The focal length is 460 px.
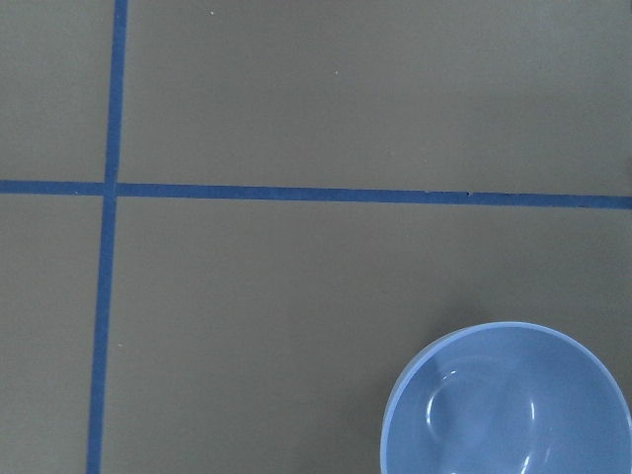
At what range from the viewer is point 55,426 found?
0.329m

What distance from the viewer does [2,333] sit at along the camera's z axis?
33.1 cm

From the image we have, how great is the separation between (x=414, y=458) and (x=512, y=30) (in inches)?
12.93

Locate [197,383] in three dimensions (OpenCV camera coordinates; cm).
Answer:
(-8.6, 10.6, 33.4)

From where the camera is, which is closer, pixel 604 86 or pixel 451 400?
pixel 451 400

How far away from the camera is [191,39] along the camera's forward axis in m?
0.347

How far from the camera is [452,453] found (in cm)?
32.1

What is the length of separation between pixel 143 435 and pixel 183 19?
311mm

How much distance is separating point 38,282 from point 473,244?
1.061ft

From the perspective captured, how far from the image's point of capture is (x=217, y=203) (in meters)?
0.342

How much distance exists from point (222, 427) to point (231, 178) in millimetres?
183

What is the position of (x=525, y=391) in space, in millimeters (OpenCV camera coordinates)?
(148, 107, 322)

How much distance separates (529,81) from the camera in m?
0.355

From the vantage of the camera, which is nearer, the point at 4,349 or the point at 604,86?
the point at 4,349

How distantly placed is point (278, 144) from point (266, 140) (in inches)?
0.40

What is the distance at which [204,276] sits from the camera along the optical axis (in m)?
0.338

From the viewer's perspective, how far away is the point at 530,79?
1.165 ft

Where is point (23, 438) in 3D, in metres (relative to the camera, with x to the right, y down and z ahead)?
(-0.211, 0.144, 0.328)

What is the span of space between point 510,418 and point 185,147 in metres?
0.306

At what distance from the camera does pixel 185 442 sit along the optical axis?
33.2 cm
